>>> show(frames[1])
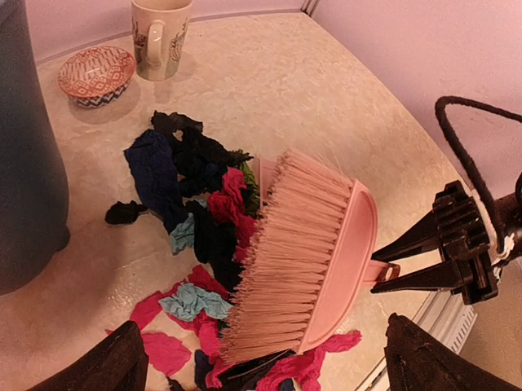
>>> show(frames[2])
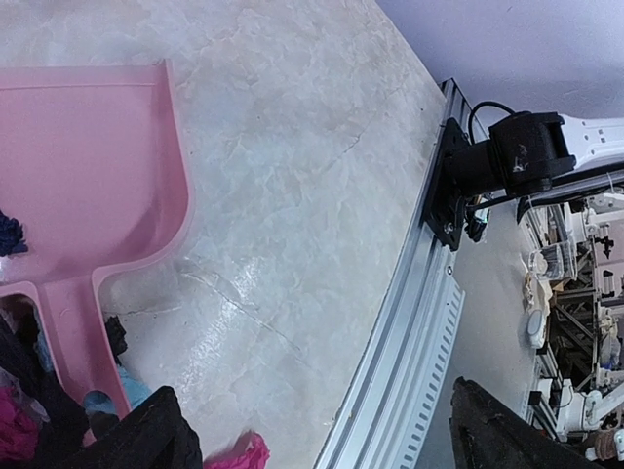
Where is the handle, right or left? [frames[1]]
Right
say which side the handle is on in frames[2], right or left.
Left
